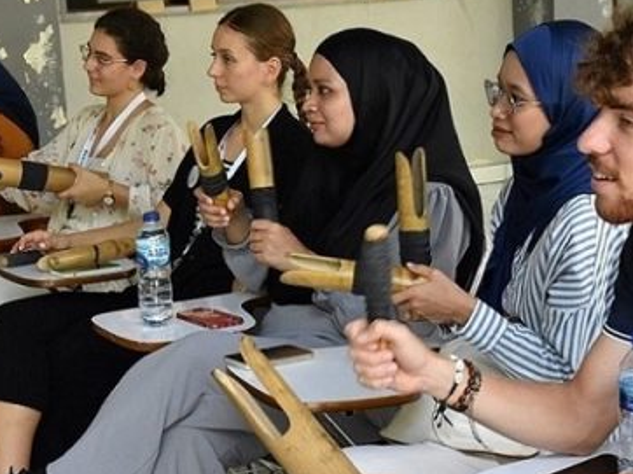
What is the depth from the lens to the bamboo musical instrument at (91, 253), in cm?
297.7
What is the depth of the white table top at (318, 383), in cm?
210.9
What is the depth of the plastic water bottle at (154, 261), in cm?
272.7
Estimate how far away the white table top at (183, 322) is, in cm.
255.7
